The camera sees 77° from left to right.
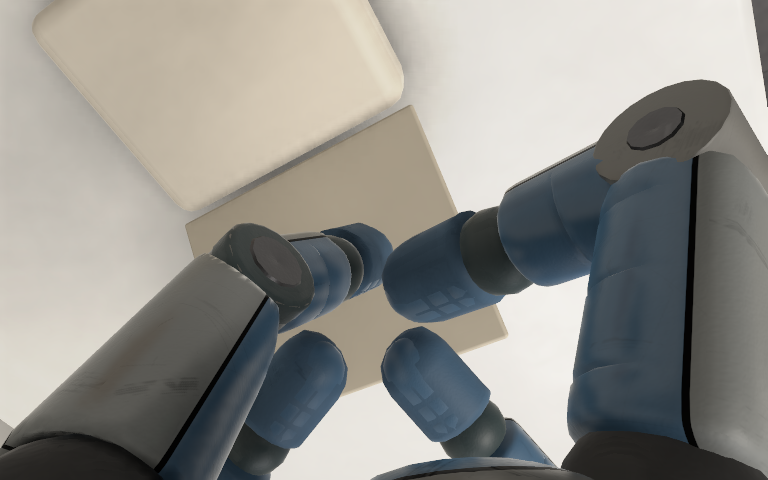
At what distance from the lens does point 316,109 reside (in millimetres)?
260

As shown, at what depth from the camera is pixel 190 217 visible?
357mm

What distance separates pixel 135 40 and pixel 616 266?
0.261 metres

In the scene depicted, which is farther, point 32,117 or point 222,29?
point 32,117

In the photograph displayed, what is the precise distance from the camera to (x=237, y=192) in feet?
1.131

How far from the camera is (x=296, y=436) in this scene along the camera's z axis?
0.126 meters

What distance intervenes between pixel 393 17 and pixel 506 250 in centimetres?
23.0

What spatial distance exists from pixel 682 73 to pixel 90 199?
40.4 centimetres

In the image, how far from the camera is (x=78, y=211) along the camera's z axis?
358 mm

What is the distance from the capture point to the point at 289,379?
0.123 meters

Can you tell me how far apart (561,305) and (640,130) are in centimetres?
33.3

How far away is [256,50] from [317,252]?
0.174 metres

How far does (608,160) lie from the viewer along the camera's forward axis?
0.079 meters

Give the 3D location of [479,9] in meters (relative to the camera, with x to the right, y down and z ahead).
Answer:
(0.055, -0.132, 0.277)

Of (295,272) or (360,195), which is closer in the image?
(295,272)

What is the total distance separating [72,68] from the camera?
0.254m

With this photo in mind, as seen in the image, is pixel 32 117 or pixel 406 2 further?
pixel 32 117

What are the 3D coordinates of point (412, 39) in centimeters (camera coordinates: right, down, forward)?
(1.7, -11.9, 28.6)

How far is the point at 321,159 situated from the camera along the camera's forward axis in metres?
0.272

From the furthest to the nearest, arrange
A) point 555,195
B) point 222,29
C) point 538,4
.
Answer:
point 538,4, point 222,29, point 555,195

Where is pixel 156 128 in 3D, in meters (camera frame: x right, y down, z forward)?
(-0.127, -0.062, 0.269)

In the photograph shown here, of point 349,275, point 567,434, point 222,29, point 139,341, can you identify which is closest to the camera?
point 139,341

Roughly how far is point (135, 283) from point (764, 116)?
462 millimetres
